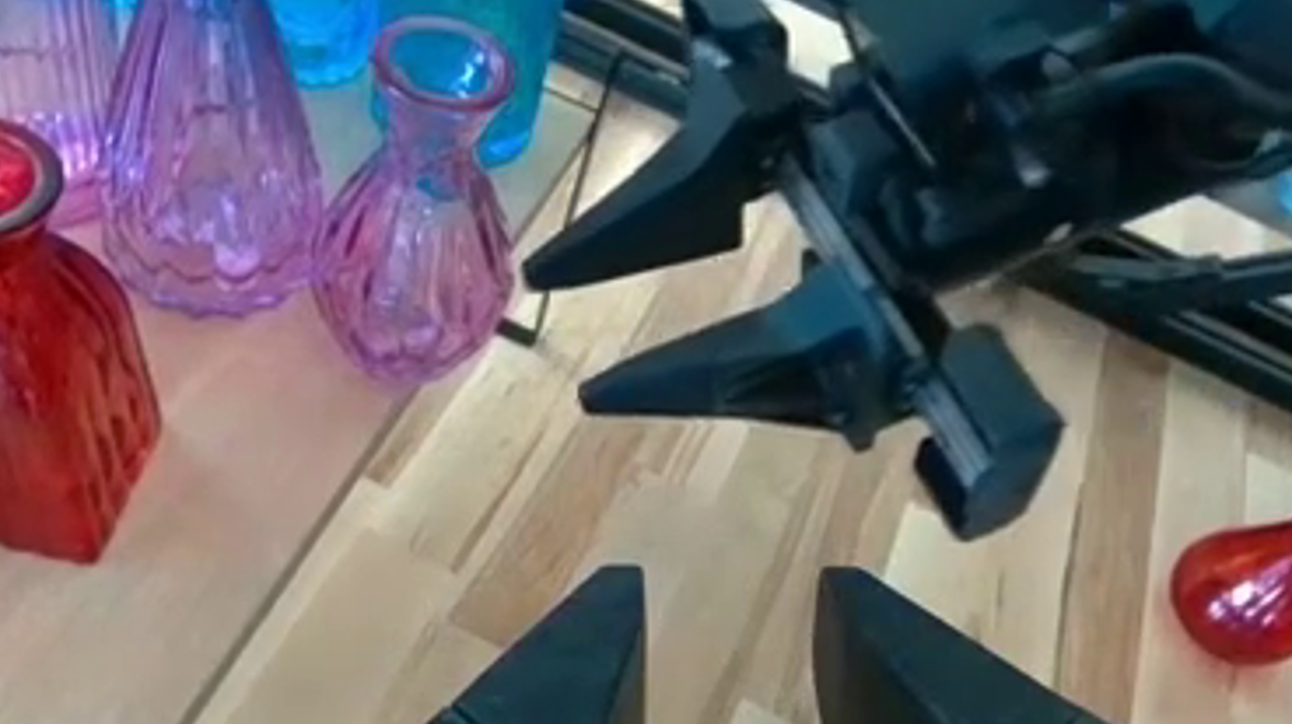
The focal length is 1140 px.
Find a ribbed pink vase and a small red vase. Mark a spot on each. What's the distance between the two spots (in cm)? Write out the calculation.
Ribbed pink vase: pixel (411, 253), depth ≈ 33.3 cm
Small red vase: pixel (1251, 575), depth ≈ 53.9 cm
Offset across the image ≈ 38.0 cm
Depth offset = 53.9 - 33.3 = 20.6 cm
Total distance = √(offset across the image² + depth offset²) = √(38.0² + 20.6²) = 43.2 cm
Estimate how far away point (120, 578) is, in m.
0.300
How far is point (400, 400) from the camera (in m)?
0.360
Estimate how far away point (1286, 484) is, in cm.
66.1
